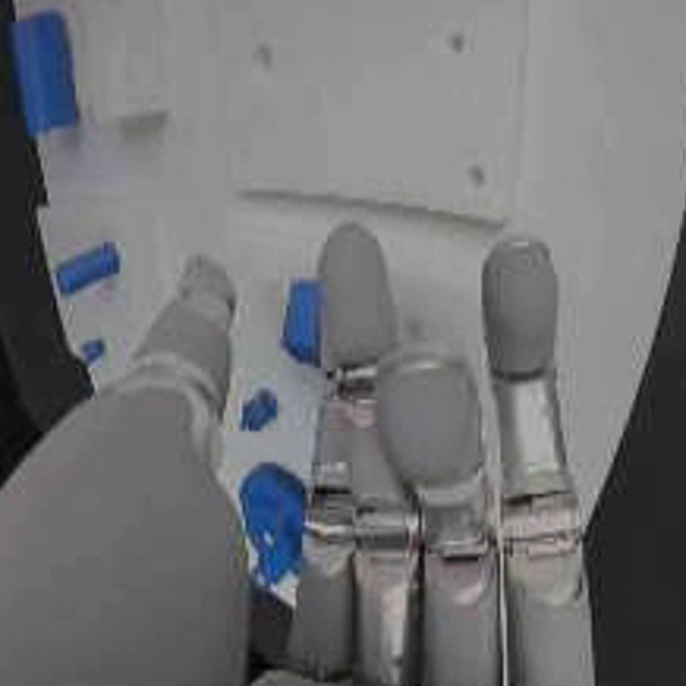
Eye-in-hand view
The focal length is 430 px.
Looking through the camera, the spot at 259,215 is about 17.4 centimetres away.
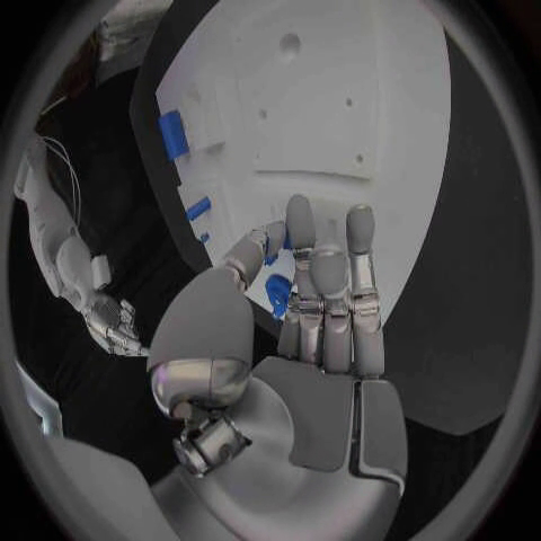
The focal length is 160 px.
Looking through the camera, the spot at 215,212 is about 21.5 centimetres away.
